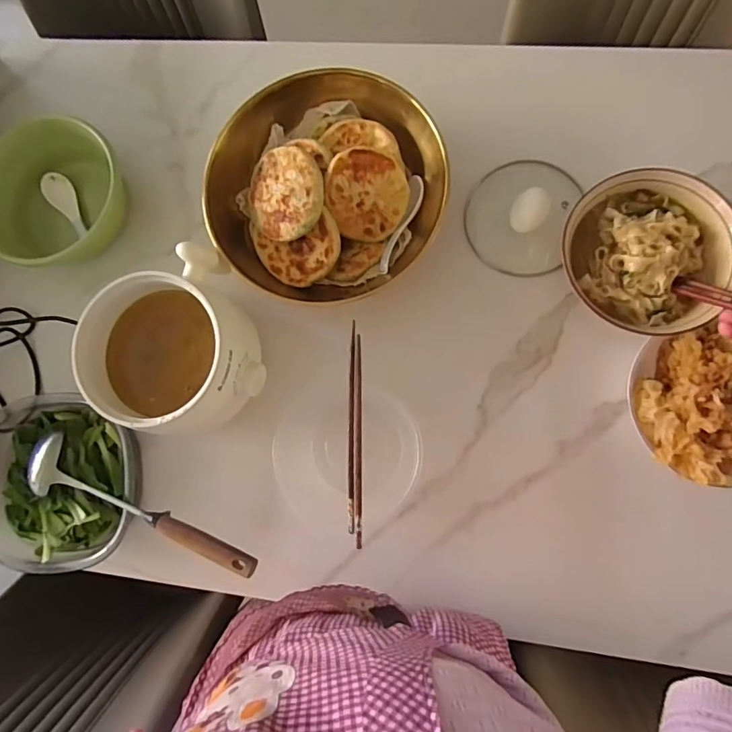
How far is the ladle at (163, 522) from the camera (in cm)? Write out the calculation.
Edge pixels: (37, 442), (247, 578)
Real size: about 30.2 cm
Apparent size = sqrt((247 - 37)^2 + (578 - 442)^2) = 250 px
Focal length: about 460 px
Depth = focal length * real size / apparent size = 460 * 30.2 / 250 = 55.6 cm
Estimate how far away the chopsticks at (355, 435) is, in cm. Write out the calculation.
Edge pixels: (355, 323), (354, 535)
Real size: about 23.6 cm
Apparent size = sqrt((355 - 354)^2 + (535 - 323)^2) = 212 px
Depth = focal length * real size / apparent size = 460 * 23.6 / 212 = 51.2 cm
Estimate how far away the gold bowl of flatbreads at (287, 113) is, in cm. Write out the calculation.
Edge pixels: (203, 184), (450, 184)
Real size: about 32.5 cm
Apparent size = 450 - 203 = 247 px
Depth = focal length * real size / apparent size = 460 * 32.5 / 247 = 60.5 cm
